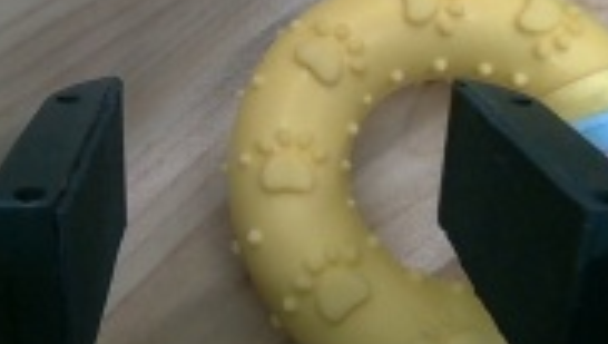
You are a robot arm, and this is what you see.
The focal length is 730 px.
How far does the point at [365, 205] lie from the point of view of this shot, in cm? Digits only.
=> 12.8
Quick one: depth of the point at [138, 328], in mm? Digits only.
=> 119
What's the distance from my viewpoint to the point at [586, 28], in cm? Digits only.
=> 10.2
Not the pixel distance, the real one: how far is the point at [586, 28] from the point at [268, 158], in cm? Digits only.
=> 4.7
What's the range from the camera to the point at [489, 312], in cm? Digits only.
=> 9.0
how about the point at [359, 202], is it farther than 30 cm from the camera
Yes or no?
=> no
